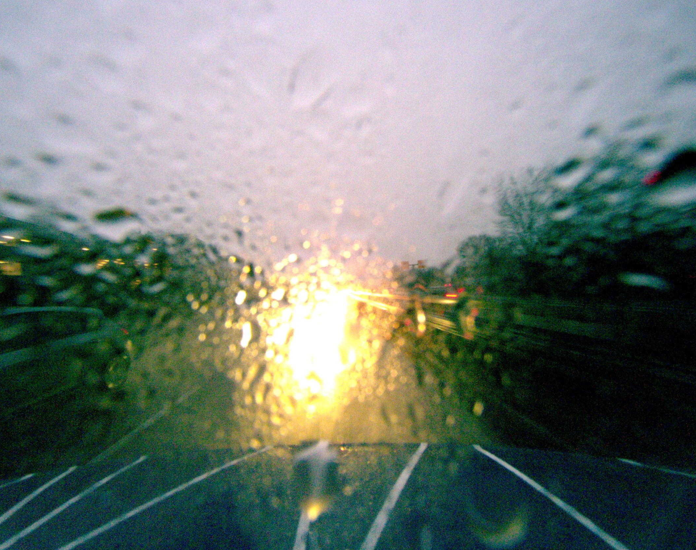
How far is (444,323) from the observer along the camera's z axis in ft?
28.5

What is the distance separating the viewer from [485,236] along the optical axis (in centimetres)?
7188

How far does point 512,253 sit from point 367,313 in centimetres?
3060

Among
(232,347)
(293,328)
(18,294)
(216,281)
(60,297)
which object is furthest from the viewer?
(216,281)

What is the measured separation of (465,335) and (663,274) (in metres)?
22.3

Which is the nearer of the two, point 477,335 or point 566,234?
point 477,335

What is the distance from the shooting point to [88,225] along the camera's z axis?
2315cm

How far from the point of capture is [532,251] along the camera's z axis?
1552 inches

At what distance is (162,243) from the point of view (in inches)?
1400

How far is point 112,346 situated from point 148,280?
105 ft

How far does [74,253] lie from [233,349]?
25791 millimetres

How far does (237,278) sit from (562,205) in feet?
186

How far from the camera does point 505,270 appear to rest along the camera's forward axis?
150ft

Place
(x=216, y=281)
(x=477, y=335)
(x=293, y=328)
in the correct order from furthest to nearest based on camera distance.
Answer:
(x=216, y=281) → (x=293, y=328) → (x=477, y=335)

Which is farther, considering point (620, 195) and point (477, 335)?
point (620, 195)

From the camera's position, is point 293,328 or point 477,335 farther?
point 293,328

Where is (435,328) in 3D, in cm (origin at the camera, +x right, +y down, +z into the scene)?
(236, 151, 847)

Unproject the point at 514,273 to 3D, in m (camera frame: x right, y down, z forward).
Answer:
(20.15, -0.01, 38.68)

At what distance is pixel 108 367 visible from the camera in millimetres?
4356

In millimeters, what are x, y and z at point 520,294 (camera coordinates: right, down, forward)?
(19103, 2367, 35411)

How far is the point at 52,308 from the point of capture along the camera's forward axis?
19887mm

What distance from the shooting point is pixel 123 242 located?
85.8 feet

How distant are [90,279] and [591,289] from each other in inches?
1633
